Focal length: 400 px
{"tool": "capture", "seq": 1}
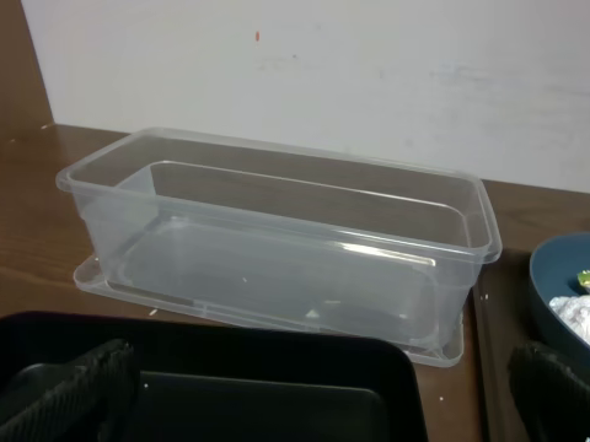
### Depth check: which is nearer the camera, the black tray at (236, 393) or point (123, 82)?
the black tray at (236, 393)

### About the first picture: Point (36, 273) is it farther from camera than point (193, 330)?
yes

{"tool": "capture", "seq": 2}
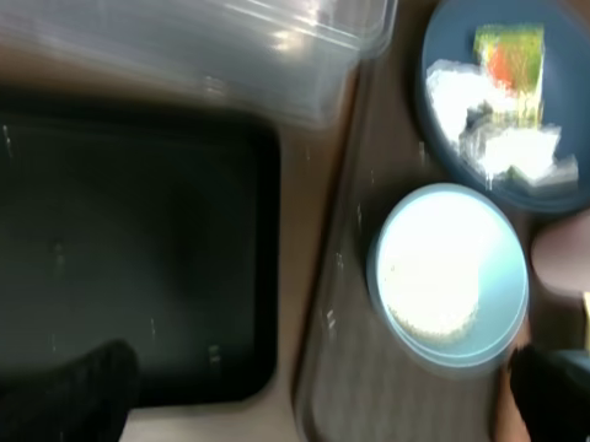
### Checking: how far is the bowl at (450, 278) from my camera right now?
approx. 305 mm

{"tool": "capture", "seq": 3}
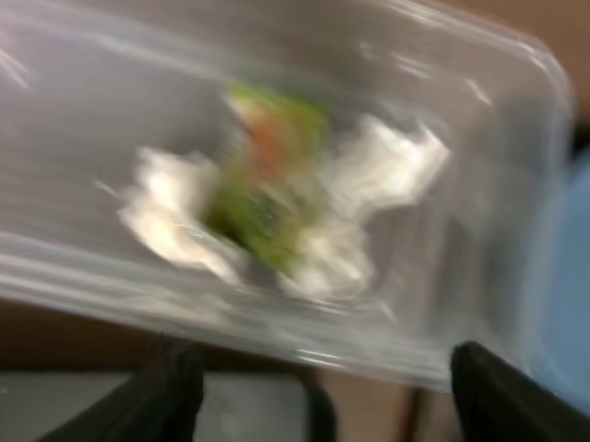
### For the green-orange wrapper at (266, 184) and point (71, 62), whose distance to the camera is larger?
point (71, 62)

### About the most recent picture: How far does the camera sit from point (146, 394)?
approx. 70 mm

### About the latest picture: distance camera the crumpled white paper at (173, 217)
approx. 202 mm

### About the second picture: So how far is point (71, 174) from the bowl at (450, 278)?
approx. 280 mm

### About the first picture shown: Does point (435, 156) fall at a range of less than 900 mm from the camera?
yes

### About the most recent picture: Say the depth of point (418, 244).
approx. 240 mm

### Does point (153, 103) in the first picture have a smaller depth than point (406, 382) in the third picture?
no

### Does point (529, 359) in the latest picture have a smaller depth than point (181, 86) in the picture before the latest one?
yes

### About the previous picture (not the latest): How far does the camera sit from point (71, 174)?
approx. 271 mm

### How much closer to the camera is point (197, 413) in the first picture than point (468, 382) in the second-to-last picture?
47 mm

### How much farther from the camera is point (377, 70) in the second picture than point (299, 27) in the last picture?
89 mm

